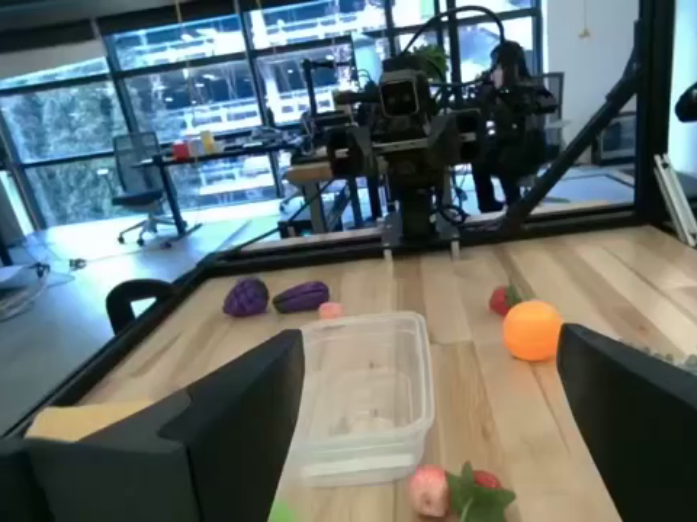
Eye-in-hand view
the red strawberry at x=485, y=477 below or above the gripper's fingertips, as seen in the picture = below
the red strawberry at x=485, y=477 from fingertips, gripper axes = right 2.0 inches / down 6.3 inches / forward 4.9 inches
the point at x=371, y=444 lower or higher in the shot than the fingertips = lower
